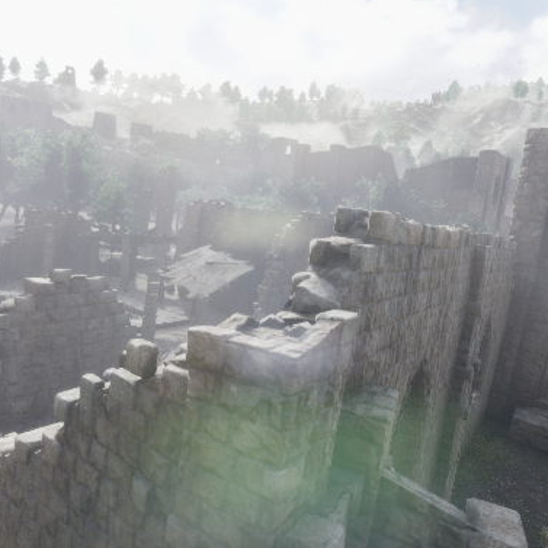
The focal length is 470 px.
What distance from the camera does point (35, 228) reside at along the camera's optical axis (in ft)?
107

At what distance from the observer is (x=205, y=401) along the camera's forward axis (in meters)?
4.85

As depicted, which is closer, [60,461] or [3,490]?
[60,461]

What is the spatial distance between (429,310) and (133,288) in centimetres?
2748

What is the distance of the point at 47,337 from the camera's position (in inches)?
520

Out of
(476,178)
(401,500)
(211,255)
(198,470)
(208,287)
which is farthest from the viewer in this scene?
(476,178)

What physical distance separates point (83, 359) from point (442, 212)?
3682 cm

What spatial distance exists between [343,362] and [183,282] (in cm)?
1968

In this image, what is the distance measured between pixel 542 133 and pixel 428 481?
51.8ft

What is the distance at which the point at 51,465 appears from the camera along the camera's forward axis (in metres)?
7.34

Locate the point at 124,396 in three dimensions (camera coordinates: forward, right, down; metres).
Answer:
(6.10, -1.97, 1.62)

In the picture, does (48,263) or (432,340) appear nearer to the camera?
(432,340)

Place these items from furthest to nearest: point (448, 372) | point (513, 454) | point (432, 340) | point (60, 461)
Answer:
point (513, 454) → point (448, 372) → point (432, 340) → point (60, 461)

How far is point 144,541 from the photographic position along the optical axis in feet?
19.8

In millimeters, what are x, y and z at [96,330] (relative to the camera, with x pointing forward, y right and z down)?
(14550, -5565, 1796)

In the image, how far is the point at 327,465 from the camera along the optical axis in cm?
542

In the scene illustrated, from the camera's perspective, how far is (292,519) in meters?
4.85

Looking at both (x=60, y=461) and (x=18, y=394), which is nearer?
(x=60, y=461)

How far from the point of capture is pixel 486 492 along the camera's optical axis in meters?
15.6

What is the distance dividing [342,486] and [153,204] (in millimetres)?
64737

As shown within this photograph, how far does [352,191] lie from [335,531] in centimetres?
4673

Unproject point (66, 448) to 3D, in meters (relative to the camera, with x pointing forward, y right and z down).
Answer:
(7.06, -3.18, 2.67)

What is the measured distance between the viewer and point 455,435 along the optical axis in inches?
512
